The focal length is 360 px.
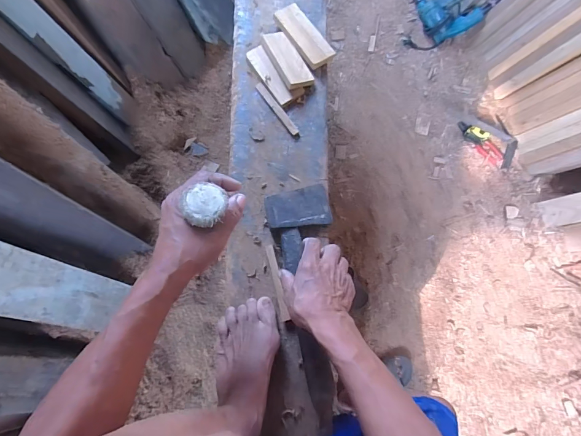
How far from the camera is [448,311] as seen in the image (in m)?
1.18

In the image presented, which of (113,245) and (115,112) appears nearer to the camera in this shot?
(113,245)

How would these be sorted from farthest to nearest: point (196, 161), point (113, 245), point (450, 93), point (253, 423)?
point (450, 93), point (196, 161), point (113, 245), point (253, 423)

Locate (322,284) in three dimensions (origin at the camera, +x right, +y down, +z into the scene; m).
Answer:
(0.044, 0.092, 0.491)

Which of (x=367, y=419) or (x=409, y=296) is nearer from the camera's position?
(x=367, y=419)

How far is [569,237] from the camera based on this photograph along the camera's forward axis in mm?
1164

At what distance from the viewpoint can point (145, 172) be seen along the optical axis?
1081mm

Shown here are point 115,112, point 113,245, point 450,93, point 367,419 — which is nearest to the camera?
point 367,419

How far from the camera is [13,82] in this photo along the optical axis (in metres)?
0.78

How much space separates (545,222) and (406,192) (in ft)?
1.46

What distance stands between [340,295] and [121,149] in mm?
877

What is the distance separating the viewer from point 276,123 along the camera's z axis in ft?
2.20

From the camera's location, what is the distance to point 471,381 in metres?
1.15

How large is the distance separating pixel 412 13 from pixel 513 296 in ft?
3.51

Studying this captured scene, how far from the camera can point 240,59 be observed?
0.70 m

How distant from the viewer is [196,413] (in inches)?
13.69

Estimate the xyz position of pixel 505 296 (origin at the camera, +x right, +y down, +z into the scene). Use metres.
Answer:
(0.700, 0.258, 1.185)

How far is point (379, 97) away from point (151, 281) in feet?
3.90

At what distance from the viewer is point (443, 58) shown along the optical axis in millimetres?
1354

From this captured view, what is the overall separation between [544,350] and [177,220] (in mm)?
1276

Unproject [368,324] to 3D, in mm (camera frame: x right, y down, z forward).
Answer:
(258, 357, 1199)

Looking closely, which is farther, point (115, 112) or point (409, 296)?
point (409, 296)

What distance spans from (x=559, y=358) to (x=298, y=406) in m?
1.03
